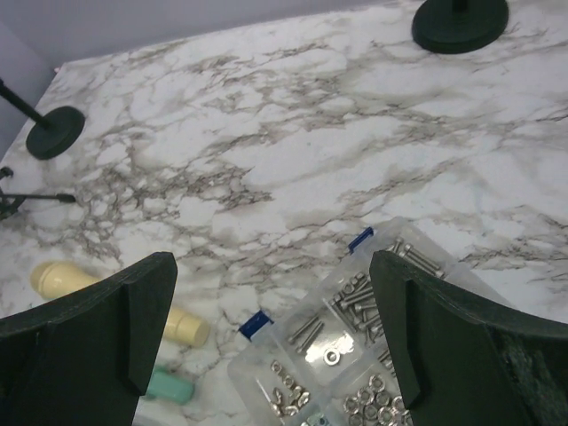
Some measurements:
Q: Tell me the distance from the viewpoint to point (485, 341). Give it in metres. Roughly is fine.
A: 0.07m
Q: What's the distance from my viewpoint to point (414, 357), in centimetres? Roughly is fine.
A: 10cm
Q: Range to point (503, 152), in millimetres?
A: 340mm
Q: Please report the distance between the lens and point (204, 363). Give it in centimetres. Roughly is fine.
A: 33cm
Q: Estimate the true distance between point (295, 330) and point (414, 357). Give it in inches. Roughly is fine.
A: 9in
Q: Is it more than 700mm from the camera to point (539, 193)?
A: No
